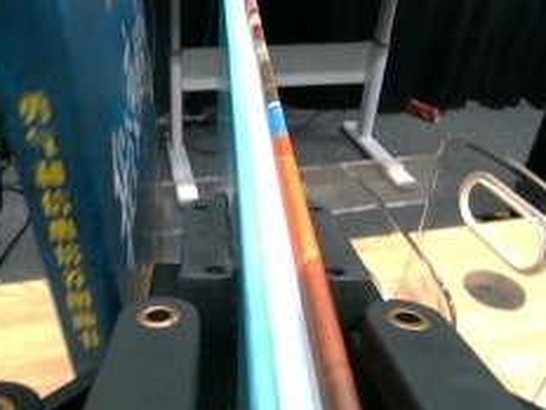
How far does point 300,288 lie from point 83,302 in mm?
31

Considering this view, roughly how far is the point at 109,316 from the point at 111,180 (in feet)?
0.104

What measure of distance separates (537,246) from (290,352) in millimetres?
295

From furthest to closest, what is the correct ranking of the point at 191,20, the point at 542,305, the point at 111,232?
1. the point at 191,20
2. the point at 542,305
3. the point at 111,232

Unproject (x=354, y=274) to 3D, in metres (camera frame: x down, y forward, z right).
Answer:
(0.011, 0.082, 0.012)

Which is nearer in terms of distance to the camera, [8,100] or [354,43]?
[8,100]

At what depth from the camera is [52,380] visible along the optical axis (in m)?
0.335

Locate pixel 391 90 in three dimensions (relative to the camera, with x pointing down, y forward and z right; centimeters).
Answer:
(-49.4, 230.3, 50.3)

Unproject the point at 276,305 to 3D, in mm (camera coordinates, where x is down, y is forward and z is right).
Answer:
(14, 71, 0)

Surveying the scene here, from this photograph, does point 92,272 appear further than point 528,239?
No

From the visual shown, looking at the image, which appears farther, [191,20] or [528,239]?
[191,20]

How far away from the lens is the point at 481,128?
2304 mm

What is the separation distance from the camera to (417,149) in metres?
2.089

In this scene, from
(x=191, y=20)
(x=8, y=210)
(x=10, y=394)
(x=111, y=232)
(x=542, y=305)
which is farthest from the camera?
(x=191, y=20)

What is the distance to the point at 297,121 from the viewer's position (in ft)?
7.210

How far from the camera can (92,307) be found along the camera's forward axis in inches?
2.73

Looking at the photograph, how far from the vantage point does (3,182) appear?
1.641 m

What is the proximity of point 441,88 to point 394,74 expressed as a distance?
23.8 centimetres

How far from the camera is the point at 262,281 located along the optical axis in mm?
76

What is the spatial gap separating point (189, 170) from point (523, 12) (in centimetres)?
160.0

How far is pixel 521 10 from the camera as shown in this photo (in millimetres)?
2301

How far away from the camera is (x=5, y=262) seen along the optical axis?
1328 millimetres
